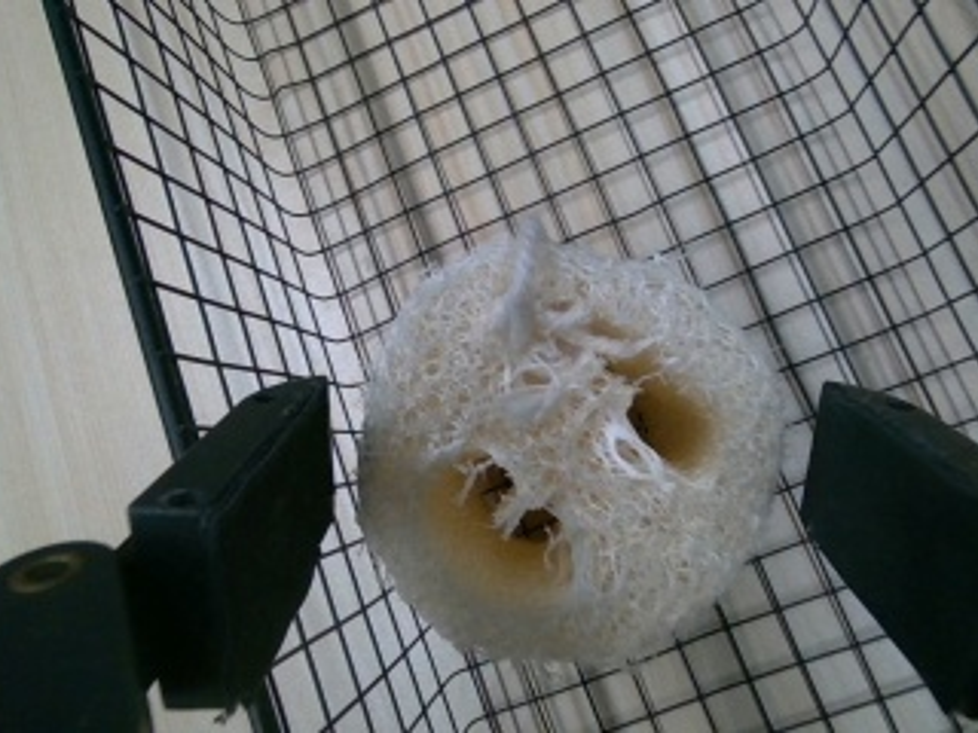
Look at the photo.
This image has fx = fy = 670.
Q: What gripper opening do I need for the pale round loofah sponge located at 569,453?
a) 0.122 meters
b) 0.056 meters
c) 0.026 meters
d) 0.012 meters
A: b
